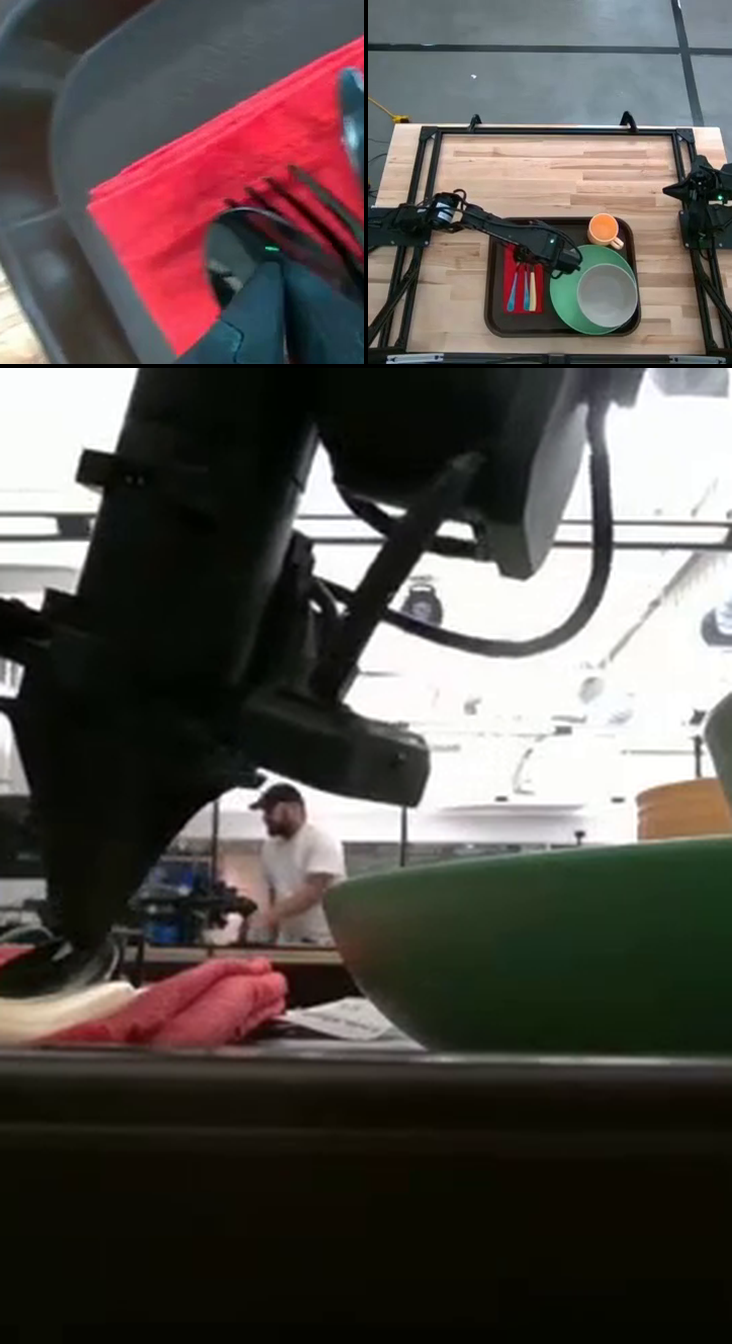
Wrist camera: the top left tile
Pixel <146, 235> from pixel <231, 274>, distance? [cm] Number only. 2.9
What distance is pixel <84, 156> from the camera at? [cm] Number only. 17.1
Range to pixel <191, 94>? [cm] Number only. 14.4
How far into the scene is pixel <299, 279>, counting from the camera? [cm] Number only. 9.2
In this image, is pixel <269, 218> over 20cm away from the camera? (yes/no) no
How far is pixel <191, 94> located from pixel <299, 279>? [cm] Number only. 7.4
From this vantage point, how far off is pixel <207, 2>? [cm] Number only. 13.5
